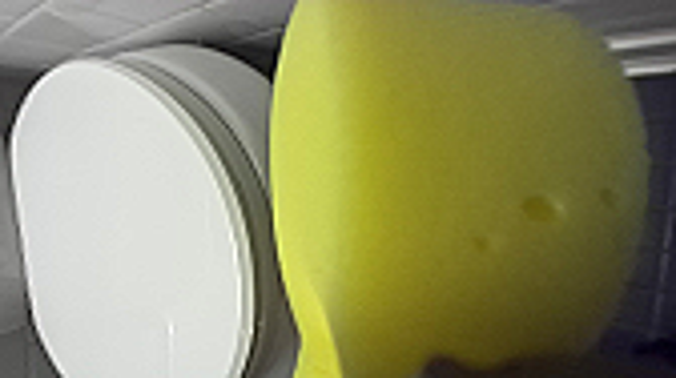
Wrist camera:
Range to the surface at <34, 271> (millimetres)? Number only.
445
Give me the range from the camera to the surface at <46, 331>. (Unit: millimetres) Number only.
437
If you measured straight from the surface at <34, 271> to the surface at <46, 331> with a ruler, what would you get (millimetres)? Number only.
78
